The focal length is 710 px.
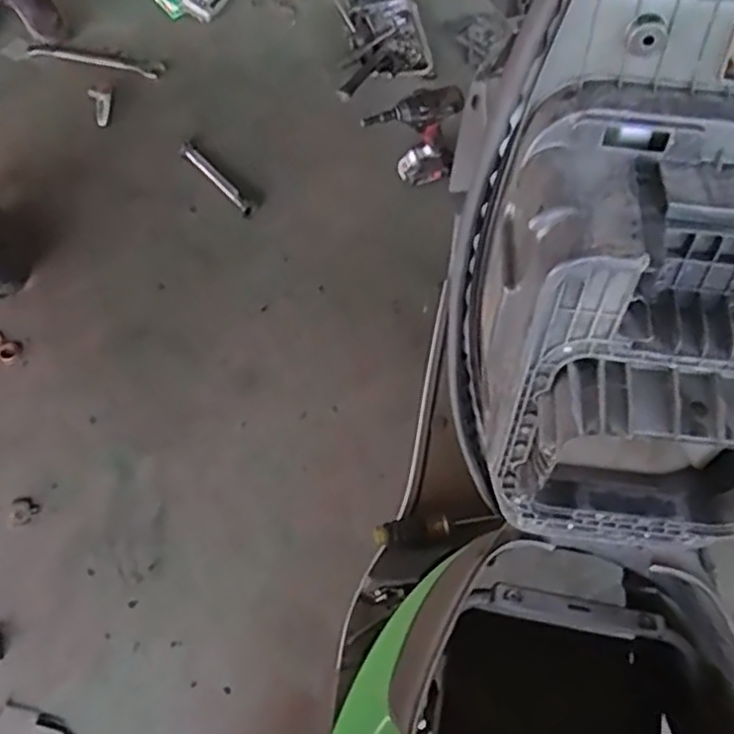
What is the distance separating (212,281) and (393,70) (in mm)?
791

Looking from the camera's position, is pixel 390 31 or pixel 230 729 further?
pixel 390 31

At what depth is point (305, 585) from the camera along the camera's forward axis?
4.393ft

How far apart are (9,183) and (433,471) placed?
1.380 meters

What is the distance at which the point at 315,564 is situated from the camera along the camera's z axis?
4.446 feet

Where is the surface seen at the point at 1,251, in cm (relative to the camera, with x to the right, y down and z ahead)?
(-79.6, -25.3, 156.7)

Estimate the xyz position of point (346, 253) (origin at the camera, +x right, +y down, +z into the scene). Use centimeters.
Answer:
(-4.8, -26.8, 165.5)

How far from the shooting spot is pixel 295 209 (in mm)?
1713

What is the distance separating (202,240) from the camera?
170.4 centimetres

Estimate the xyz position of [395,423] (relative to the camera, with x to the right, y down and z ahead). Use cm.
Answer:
(6.0, 11.5, 145.8)

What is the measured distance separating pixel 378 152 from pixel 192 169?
472 mm

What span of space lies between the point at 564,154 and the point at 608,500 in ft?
1.010

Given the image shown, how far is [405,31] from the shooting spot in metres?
2.008

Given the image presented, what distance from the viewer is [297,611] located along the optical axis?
1.319m

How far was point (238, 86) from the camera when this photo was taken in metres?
1.891

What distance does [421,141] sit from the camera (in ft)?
5.612

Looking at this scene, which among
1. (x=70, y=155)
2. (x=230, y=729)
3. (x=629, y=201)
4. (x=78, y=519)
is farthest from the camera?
(x=70, y=155)

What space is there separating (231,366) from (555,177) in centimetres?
117.1

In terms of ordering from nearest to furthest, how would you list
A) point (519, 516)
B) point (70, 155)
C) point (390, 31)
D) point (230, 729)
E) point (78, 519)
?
point (519, 516)
point (230, 729)
point (78, 519)
point (70, 155)
point (390, 31)

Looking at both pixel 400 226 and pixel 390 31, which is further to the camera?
pixel 390 31

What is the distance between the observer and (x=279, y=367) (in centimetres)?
157.4

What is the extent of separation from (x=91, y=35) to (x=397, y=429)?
148.2 cm

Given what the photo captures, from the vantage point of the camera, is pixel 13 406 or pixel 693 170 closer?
pixel 693 170
